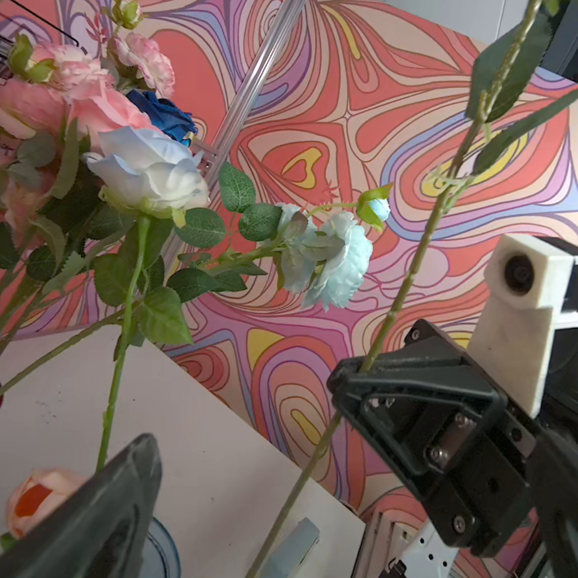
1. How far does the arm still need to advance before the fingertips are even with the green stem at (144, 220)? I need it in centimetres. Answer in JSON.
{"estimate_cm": 19.8}
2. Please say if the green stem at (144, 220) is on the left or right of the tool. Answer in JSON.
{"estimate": "left"}
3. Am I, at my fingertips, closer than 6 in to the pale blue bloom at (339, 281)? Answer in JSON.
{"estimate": false}
